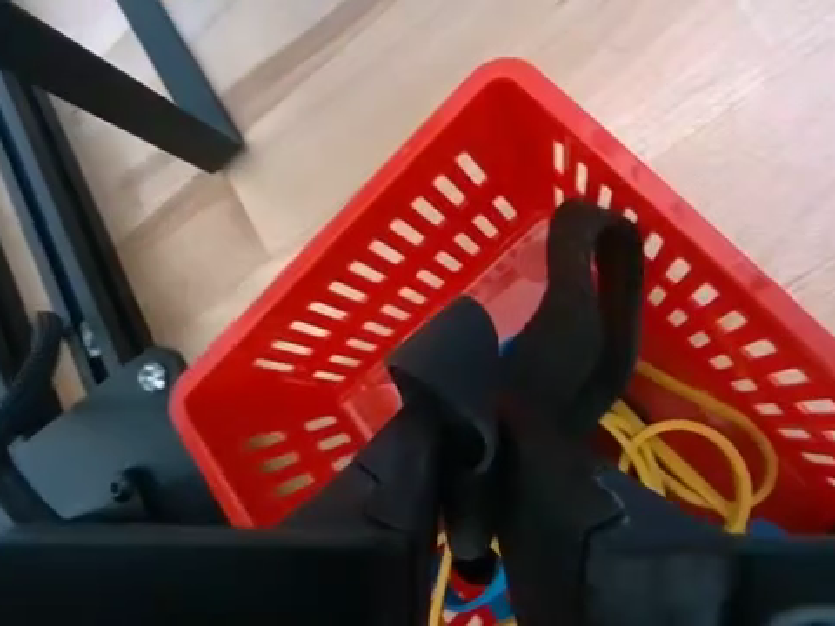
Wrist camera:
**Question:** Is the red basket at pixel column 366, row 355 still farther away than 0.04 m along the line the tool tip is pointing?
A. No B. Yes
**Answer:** B. Yes

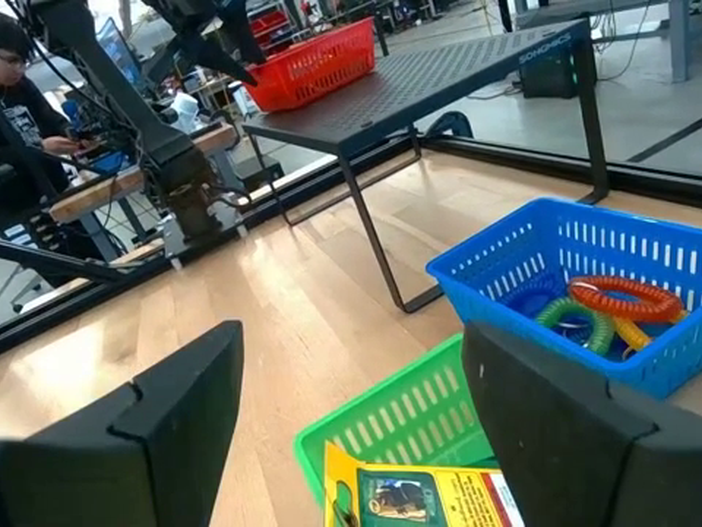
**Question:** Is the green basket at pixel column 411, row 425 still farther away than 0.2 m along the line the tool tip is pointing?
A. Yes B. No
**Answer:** B. No

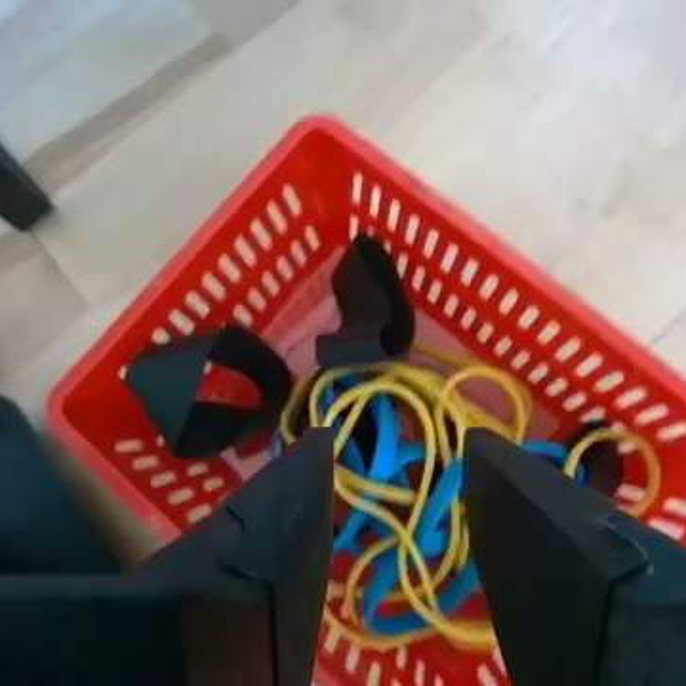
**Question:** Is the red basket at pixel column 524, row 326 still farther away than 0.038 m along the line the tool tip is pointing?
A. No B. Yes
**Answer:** B. Yes

